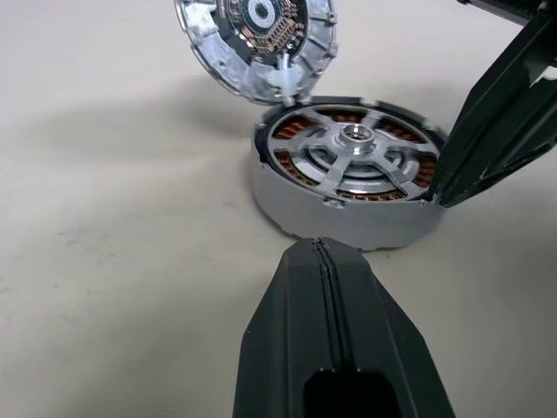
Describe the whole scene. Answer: An opened round motor with a silver casing and copper windings rests on a pale surface. A round metal cover with a circuit board is tilted up behind it, and black gripper fingers reach in from the bottom and the right.
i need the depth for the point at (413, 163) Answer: ~173 mm.
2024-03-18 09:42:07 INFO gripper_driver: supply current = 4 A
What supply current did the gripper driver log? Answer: 4 A
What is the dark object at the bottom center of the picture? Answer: A black gripper finger
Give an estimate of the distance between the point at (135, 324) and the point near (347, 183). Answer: ~95 mm.
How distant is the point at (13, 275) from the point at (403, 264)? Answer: ~150 mm.
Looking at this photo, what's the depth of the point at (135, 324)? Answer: ~129 mm.
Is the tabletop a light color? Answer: Yes, the tabletop is a pale off-white.
